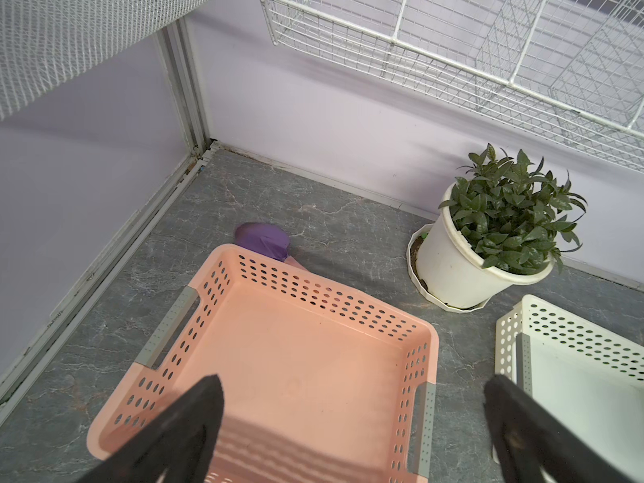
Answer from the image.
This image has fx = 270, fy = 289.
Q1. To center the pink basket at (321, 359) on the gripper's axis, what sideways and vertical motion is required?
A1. In the tool frame, pointing the fingers straight at the pink basket at (321, 359) calls for a shift of 3.5 cm left and 21.8 cm down.

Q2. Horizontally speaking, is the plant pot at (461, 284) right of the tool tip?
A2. Yes

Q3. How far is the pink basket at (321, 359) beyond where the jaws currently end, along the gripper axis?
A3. The pink basket at (321, 359) lies ahead of the gripper tips, along the gripper axis, by 19.8 cm.

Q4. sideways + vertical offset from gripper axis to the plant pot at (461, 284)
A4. The alignment correction needed for the plant pot at (461, 284) in gripper coordinates is 16.6 cm right and 14.7 cm down.

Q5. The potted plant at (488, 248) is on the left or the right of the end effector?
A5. To grasp the potted plant at (488, 248), the jaws have to slide right.

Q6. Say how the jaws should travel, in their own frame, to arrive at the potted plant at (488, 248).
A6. In the end effector's own frame, reaching the potted plant at (488, 248) takes a move of 17.2 cm right, 7.3 cm down and 22.8 cm forward.

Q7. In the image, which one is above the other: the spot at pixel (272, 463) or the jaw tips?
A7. The jaw tips appear above the spot at pixel (272, 463) in the image.

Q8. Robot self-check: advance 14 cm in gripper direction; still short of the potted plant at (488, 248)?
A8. Yes

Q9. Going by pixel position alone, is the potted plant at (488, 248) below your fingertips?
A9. No.

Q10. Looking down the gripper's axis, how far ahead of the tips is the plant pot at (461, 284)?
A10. Counting only the direction the gripper points, the plant pot at (461, 284) is ahead of the jaw tips by 26.2 cm.

